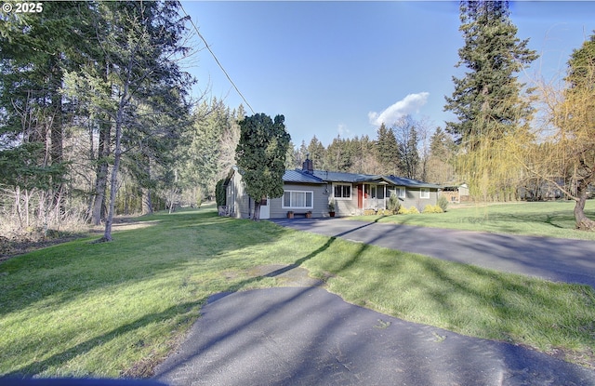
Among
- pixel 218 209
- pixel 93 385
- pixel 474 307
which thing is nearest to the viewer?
pixel 93 385

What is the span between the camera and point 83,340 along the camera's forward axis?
2961 millimetres

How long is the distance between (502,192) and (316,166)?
5442 cm

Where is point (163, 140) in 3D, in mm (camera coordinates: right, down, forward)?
(-7301, -2829, 14711)

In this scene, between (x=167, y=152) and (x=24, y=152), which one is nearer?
(x=24, y=152)

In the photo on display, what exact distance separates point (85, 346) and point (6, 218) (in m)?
10.8

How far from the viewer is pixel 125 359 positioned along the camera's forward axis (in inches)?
103

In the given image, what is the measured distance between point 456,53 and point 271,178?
23488mm

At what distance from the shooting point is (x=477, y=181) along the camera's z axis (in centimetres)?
1050

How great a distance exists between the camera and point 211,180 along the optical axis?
145ft

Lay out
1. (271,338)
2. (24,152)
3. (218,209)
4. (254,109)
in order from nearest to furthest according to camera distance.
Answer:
(271,338), (24,152), (254,109), (218,209)

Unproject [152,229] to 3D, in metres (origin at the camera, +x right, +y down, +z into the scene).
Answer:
(-6.98, 1.74, 12.98)

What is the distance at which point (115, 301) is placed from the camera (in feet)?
13.4

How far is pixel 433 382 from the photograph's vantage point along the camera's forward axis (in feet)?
7.59

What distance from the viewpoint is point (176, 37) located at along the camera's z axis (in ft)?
38.8

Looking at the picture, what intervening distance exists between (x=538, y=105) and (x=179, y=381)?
12.1m

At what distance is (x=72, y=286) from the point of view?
4.85 meters

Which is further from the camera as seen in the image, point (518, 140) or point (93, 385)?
point (518, 140)

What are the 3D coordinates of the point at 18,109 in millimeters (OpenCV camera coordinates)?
(-10160, -3043, 9844)

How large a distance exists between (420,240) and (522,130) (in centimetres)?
540

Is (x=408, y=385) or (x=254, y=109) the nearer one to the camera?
(x=408, y=385)

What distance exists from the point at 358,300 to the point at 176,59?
11.1m

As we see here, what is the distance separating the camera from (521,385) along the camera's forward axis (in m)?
2.30
